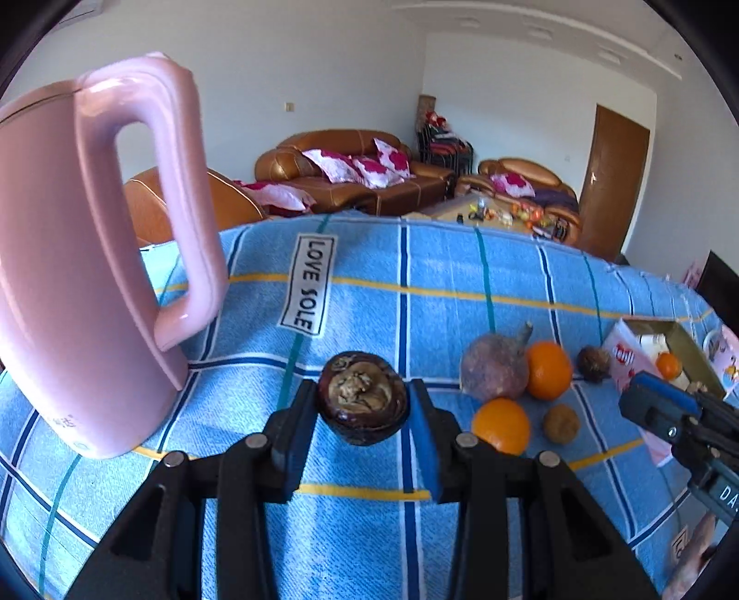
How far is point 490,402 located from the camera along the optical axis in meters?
0.150

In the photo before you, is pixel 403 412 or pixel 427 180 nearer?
pixel 403 412

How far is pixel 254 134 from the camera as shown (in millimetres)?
1849

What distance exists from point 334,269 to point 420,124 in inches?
164.73

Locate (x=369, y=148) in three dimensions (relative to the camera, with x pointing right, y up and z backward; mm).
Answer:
(84, 1711, -2532)

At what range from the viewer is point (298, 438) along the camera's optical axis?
83 mm

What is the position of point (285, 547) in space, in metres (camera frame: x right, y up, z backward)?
(-0.036, -0.112, -0.099)

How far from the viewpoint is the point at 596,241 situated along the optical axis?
293.9 centimetres

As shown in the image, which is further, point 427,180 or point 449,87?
point 449,87

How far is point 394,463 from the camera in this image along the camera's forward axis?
14.2 centimetres

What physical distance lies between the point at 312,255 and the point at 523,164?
3.895 metres

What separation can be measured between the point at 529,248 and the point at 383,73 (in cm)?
368.8

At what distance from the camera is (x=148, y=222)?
0.778m

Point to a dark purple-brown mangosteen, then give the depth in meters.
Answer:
[363, 399], 0.102 meters

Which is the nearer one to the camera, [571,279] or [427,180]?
[571,279]

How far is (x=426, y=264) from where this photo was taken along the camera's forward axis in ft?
0.797

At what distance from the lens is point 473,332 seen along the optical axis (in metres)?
0.218
